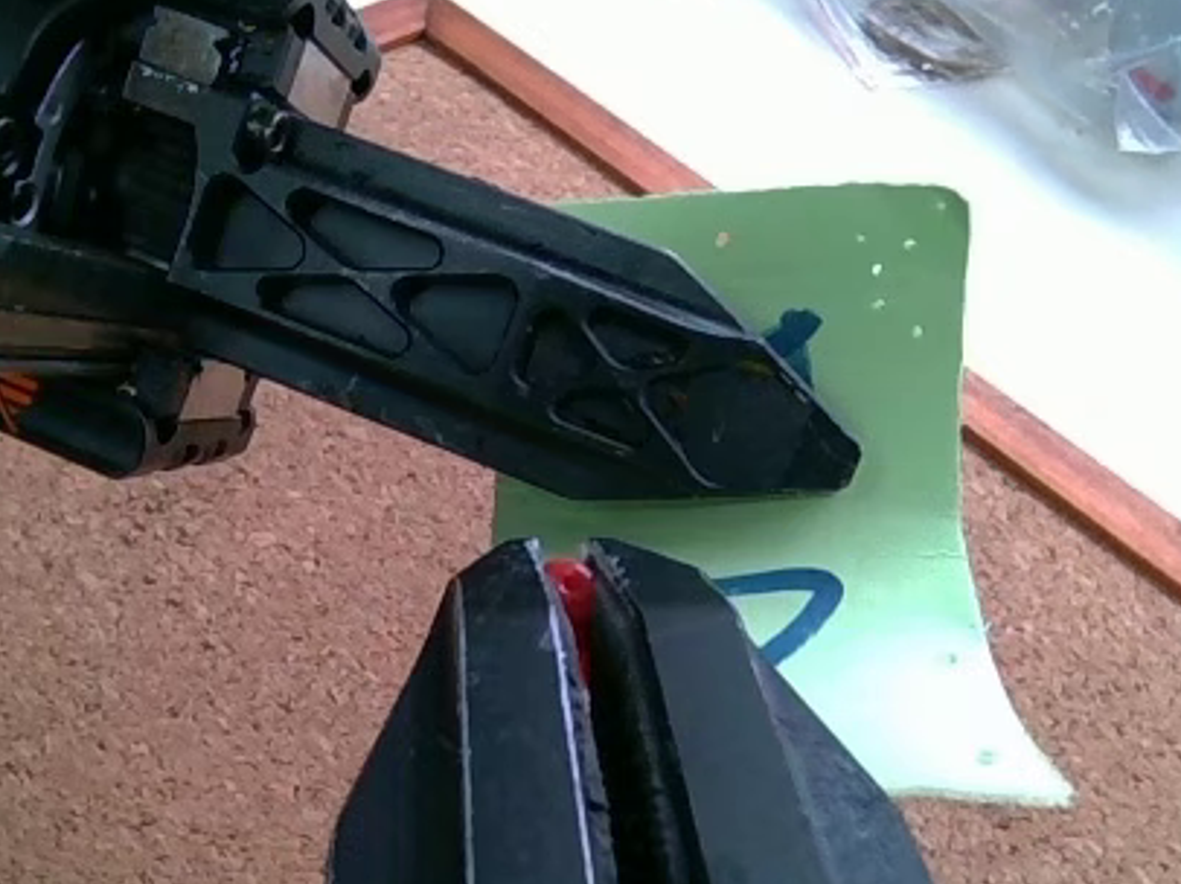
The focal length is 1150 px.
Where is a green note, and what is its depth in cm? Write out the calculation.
Pixel: (859, 492)
Edge pixels: (492, 527), (962, 494)
Size in pixels = sqrt((962 - 492)^2 + (527 - 494)^2) = 471 px
Physical size ≈ 5.1 cm
Distance from the camera = focal length * physical size / size in pixels = 1150 * 5.1 / 471 = 12.5 cm
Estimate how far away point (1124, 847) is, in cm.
19.6
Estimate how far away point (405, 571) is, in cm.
21.3
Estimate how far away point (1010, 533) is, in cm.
23.6
